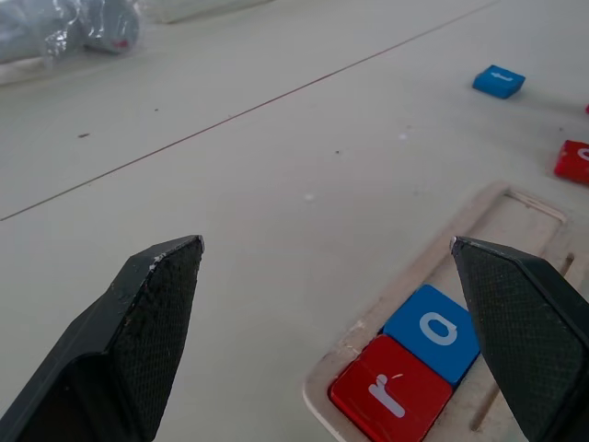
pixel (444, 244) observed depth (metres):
0.182
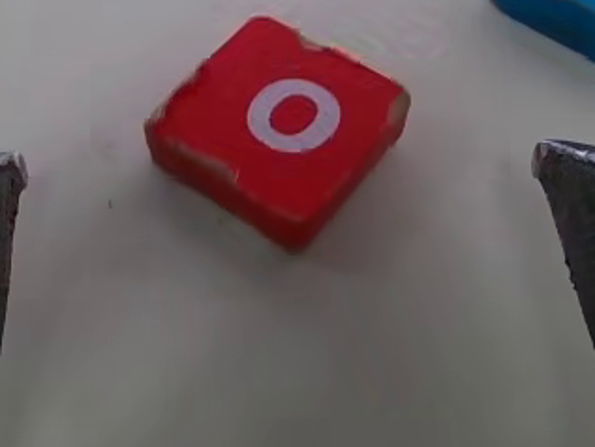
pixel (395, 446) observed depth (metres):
0.100
